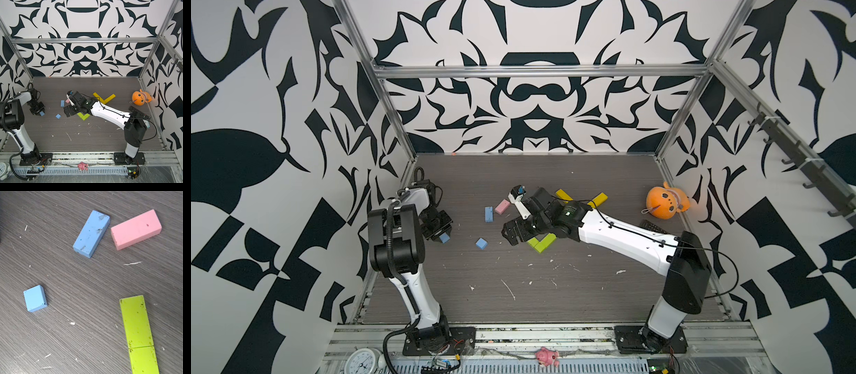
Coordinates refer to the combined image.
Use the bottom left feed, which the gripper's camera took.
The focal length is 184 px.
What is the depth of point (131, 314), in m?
0.234
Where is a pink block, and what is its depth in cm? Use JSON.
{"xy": [136, 229], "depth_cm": 25.0}
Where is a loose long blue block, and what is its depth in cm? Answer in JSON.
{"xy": [91, 233], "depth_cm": 26.8}
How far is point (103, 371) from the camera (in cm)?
24.7
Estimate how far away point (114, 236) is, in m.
0.258
